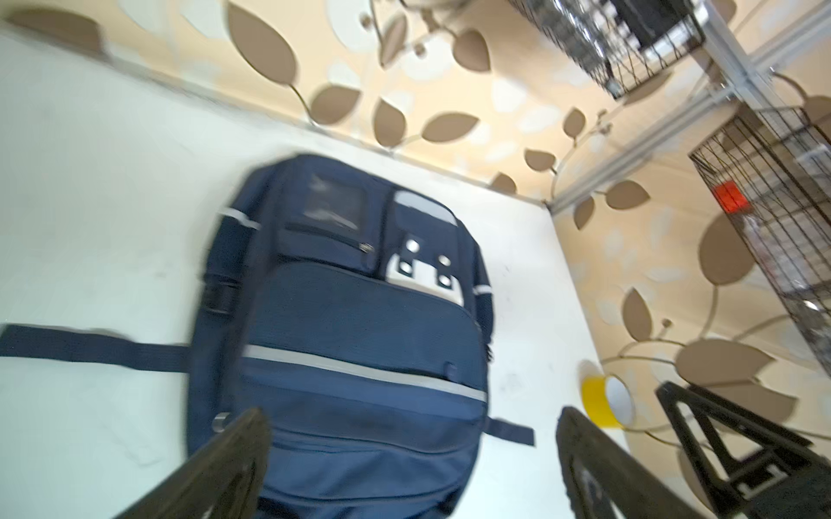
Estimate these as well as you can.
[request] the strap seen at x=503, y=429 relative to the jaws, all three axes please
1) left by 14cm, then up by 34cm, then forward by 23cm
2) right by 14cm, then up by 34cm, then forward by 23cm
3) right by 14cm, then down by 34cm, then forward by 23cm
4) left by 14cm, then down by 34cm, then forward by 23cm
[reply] 3)
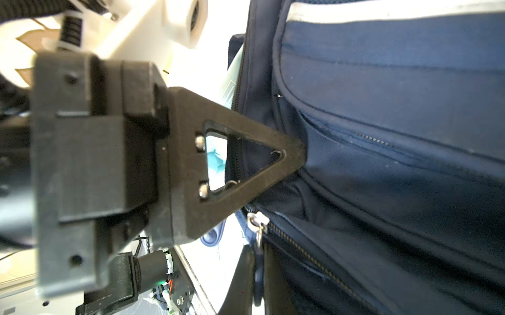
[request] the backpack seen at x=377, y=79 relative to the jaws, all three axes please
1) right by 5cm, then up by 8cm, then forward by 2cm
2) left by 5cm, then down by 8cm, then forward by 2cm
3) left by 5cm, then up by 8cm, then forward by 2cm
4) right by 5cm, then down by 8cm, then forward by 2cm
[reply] 1)
